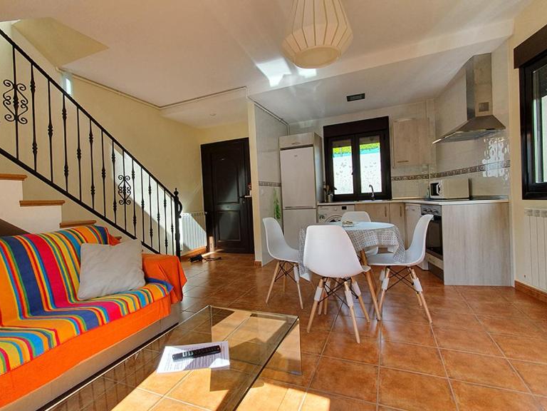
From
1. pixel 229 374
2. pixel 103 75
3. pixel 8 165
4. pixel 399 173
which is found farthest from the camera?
pixel 399 173

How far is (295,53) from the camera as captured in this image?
191cm

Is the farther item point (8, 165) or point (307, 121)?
point (307, 121)

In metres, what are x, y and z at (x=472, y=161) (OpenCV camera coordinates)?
(2.46, -0.55, 3.64)

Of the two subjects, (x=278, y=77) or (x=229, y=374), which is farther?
(x=278, y=77)

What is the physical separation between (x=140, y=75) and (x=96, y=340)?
9.89 feet

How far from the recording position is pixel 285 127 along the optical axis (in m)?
5.26

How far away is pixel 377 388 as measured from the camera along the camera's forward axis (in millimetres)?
1476

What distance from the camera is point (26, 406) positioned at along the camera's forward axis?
1170mm

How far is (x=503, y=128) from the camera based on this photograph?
3.05m

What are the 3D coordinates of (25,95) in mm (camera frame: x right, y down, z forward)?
(-2702, -1193, 2707)

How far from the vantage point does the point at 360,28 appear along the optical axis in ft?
8.71

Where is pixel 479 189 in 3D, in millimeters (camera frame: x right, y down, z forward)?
(2461, -194, 3522)

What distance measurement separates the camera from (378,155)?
4849 millimetres

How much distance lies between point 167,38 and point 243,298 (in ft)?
8.74

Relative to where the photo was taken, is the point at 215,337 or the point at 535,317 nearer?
the point at 215,337

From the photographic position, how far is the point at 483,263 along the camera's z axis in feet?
10.2

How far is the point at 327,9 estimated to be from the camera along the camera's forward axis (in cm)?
173

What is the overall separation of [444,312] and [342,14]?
95.5 inches

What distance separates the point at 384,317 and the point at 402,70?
2745 mm

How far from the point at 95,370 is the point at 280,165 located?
12.5 feet

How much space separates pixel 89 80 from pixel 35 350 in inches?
132

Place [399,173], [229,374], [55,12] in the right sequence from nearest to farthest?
1. [229,374]
2. [55,12]
3. [399,173]
